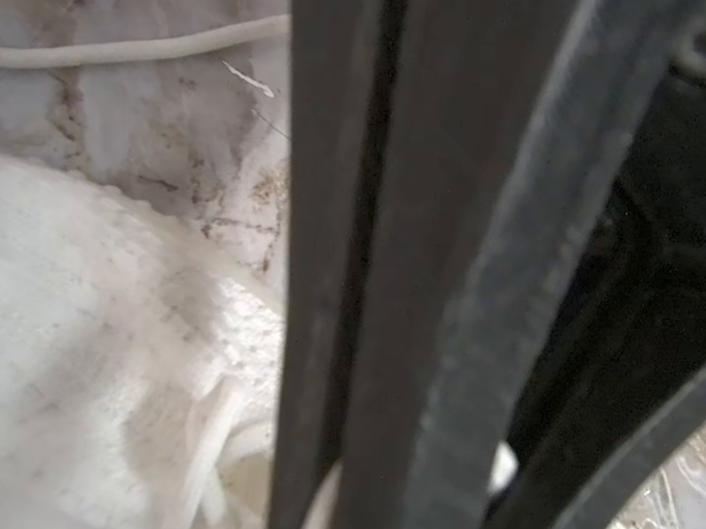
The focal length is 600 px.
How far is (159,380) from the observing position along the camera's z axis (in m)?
0.13

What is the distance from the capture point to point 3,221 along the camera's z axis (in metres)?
0.14

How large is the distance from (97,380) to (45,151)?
0.08m

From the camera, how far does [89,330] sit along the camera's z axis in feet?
0.44

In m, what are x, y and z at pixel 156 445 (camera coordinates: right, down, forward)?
(-0.038, 0.035, 0.128)

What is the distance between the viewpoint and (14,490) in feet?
0.42

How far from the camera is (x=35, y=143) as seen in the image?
0.596ft

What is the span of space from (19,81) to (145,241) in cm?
7.6

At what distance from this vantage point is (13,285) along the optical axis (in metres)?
0.14

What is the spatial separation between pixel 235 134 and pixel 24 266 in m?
0.08

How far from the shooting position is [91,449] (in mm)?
128

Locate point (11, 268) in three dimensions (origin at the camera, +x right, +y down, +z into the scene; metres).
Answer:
(-0.068, 0.001, 0.137)

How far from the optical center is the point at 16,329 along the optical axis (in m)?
0.13

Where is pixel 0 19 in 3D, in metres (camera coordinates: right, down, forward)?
(-0.096, -0.064, 0.189)

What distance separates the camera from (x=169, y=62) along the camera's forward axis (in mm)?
199
